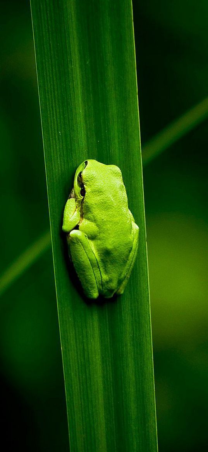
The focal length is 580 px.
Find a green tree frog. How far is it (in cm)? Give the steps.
Location: (100, 229)
Opposite edges: (95, 160), (107, 297)
Size in pixels = sqrt((107 - 95)^2 + (297 - 160)^2) = 138 px
Real size ≈ 3.4 cm
Depth = focal length * real size / size in pixels = 580 * 3.4 / 138 = 14.3 cm
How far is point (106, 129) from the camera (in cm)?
14.0
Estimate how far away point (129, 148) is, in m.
0.142
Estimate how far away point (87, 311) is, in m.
0.142
